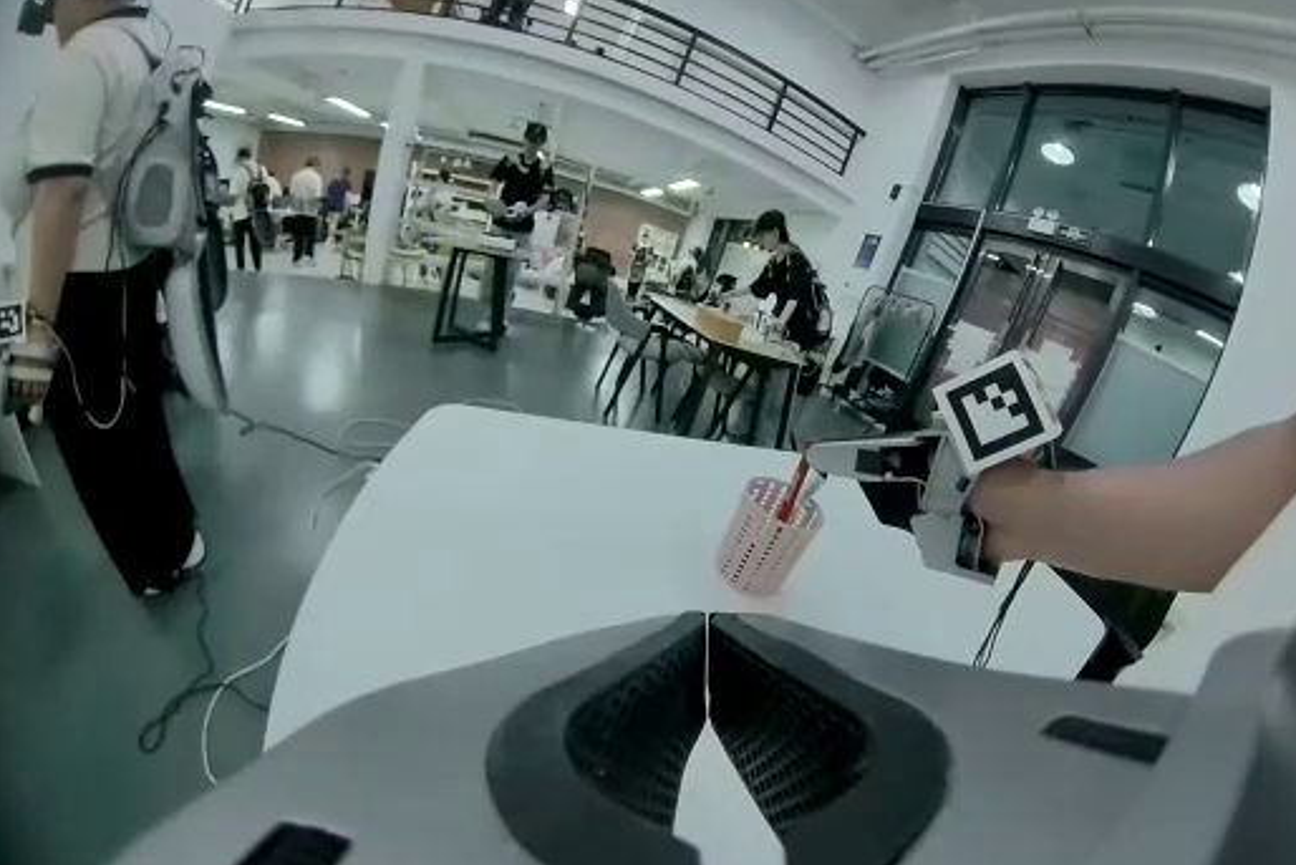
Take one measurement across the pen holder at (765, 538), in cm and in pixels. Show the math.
Physical span: about 7.8 cm
Edges: (732, 521), (800, 555)
Span in the image = sqrt((800 - 732)^2 + (555 - 521)^2) = 76 px
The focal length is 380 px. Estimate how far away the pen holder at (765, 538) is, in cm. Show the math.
Depth = focal length * physical span / span in the image = 380 * 7.8 / 76 = 39.0 cm
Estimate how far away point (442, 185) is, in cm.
317.4
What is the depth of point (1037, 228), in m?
2.771
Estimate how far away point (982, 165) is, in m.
3.327
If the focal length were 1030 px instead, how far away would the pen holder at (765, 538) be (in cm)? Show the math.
Depth = focal length * physical span / span in the image = 1030 * 7.8 / 76 = 105.7 cm
